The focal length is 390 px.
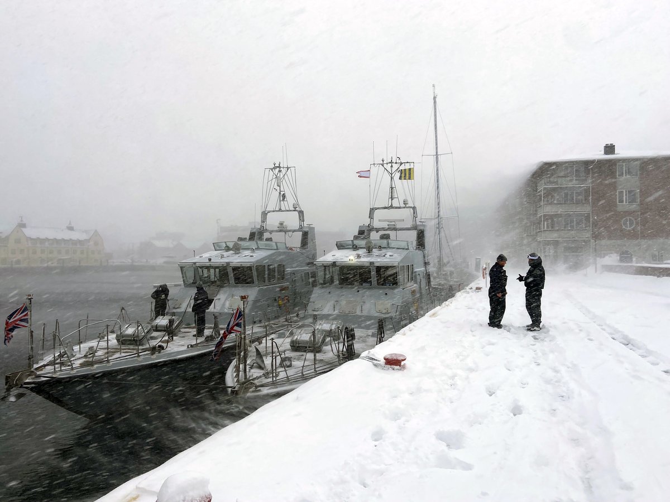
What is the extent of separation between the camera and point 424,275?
13664mm

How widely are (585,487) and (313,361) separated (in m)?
5.83

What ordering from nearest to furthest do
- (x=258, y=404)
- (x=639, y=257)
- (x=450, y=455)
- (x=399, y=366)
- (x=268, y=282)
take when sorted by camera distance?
(x=450, y=455), (x=399, y=366), (x=258, y=404), (x=268, y=282), (x=639, y=257)

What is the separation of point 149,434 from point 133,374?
1.26 m

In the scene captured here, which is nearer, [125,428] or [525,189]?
[125,428]

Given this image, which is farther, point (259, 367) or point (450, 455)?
point (259, 367)

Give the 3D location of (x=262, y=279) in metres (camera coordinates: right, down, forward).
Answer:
(-2.29, 0.89, 12.35)

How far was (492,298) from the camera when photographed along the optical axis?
833 cm

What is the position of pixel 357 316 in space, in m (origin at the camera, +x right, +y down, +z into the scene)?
(0.59, 1.72, 10.30)

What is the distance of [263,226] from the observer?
1670 centimetres

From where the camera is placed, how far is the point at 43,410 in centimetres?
1214

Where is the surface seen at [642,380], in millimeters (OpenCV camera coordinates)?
(3776, 1585, 4816)

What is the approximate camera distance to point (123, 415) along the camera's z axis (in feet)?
28.0

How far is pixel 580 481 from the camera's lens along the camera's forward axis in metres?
2.94

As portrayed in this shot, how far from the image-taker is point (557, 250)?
112 ft

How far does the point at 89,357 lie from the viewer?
8.95m

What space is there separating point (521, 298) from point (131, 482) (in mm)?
12810

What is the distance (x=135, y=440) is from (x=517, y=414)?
7.38 metres

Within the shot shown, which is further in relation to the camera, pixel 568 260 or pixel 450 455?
pixel 568 260

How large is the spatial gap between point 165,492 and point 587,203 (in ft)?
128

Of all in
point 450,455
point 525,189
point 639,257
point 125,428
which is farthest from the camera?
point 525,189

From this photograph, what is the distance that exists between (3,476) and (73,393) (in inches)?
80.5

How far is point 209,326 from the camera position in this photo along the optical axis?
436 inches
